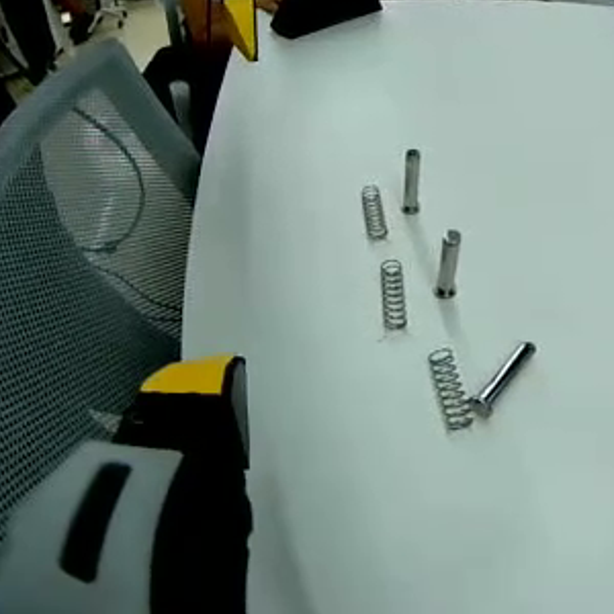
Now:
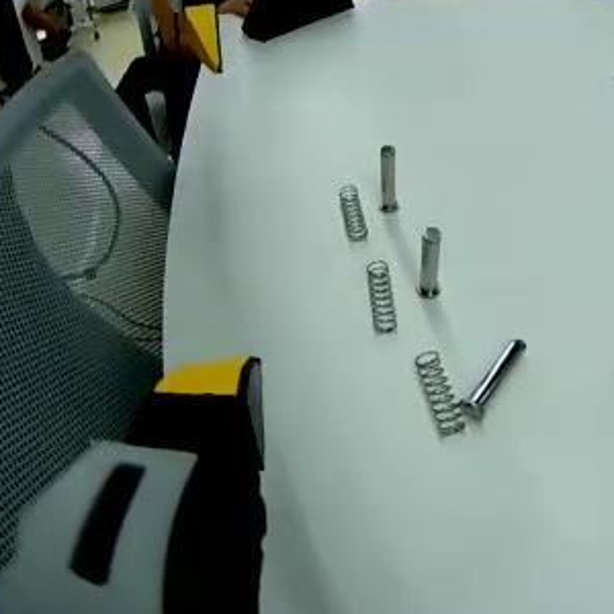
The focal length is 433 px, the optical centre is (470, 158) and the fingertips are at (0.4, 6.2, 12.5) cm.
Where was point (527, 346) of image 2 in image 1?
[537, 349]
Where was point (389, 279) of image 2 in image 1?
[402, 277]
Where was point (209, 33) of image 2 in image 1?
[247, 23]
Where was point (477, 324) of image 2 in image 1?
[489, 325]
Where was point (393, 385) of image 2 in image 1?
[405, 380]
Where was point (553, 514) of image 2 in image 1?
[553, 512]
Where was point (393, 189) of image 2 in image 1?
[416, 191]
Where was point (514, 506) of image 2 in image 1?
[516, 502]
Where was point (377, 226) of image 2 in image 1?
[398, 226]
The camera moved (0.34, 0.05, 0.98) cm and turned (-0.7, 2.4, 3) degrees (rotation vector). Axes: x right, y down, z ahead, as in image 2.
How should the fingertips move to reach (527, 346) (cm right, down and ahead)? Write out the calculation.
Match in image 1: (537, 349)
Lens distortion: too large to triangulate
Depth ≈ 26.0 cm
Right of the camera ≈ 3.7 cm
Down from the camera ≈ 12.2 cm
Offset = (right, down, depth) - fingertips = (3.7, 12.2, 26.0) - (0.4, 6.2, 12.5) = (3.3, 6.0, 13.5) cm
Between the fingers? no
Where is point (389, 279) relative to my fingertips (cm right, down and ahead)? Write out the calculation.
Match in image 1: (402, 277)
Lens distortion: small
Corrected for the turn = (402, 277) rotated by (0.7, -2.4, -3) degrees = (390, 276)
Parallax in y = 276 - 279 = -3 px, too small to triangulate
Depth ≈ 28.8 cm
Right of the camera ≈ -5.6 cm
Down from the camera ≈ 8.4 cm
Offset = (right, down, depth) - fingertips = (-5.6, 8.4, 28.8) - (0.4, 6.2, 12.5) = (-6.0, 2.2, 16.3) cm
Between the fingers? no
